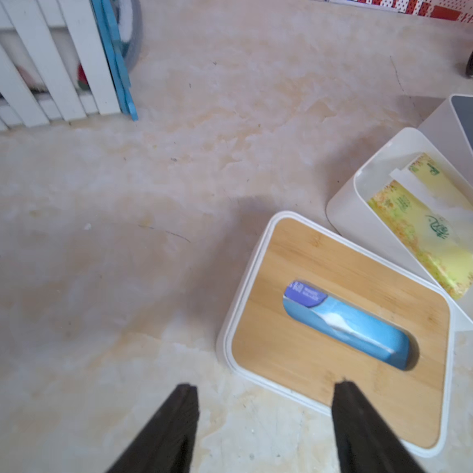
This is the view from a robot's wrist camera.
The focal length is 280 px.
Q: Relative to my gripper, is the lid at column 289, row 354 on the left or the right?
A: right
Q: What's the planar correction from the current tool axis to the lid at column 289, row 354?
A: Go 0.019 metres right and 0.066 metres down.
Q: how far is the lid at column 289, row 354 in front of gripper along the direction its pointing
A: That'd be 0.079 metres.
